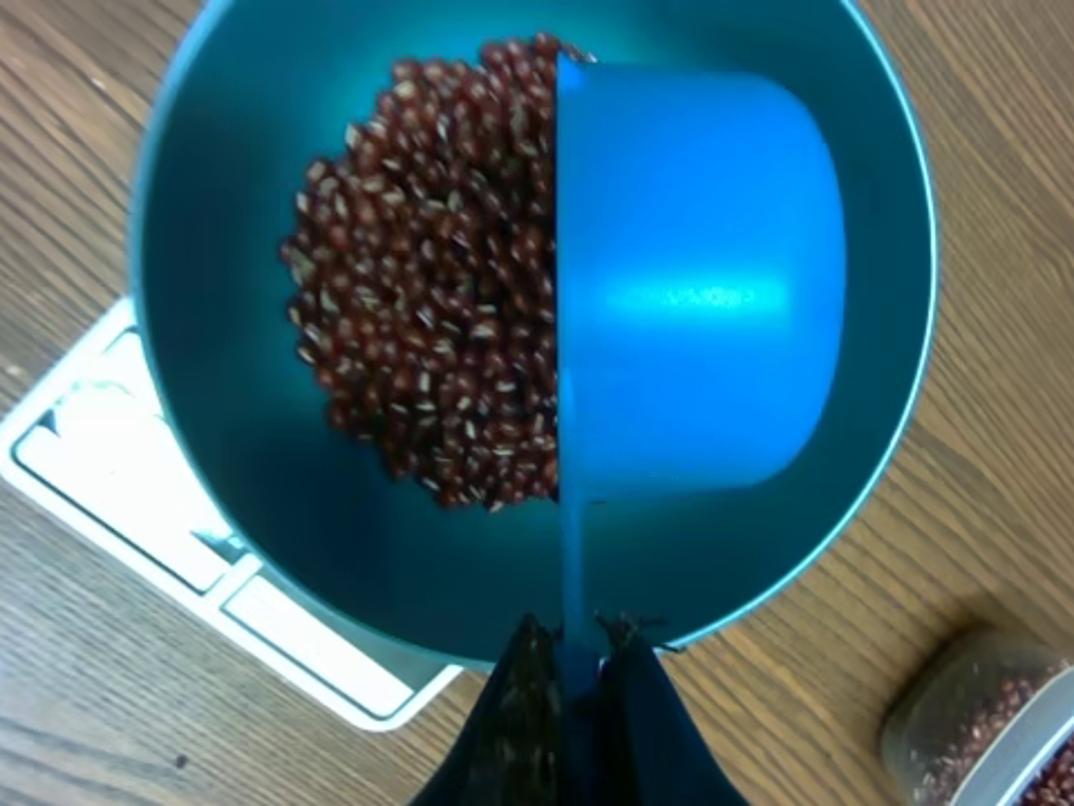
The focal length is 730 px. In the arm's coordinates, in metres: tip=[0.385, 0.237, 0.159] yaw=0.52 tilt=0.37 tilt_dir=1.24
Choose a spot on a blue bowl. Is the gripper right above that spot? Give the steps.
Blue bowl: pixel (435, 574)
Spot straight below the gripper: (488, 456)
Offset right in the image: about -0.016 m
Offset up in the image: about -0.024 m
Image right, in the arm's axes = (cos(yaw), sin(yaw)) = (cos(0.52), sin(0.52)) = (0.868, 0.497)
Image up, in the arm's axes = (-sin(yaw), cos(yaw)) = (-0.497, 0.868)
Move = offset right * image right + offset up * image up = -0.016 * (0.868, 0.497) + (-0.024) * (-0.497, 0.868) = (-0.002, -0.029) m
Target = tip + move = (0.385, 0.237) + (-0.002, -0.029) = (0.383, 0.208) m
Distance to move = sqrt((-0.002)^2 + (-0.029)^2) = 0.029 m
Lined up (within 0.02 m)? 0.029 >= 0.02, so no
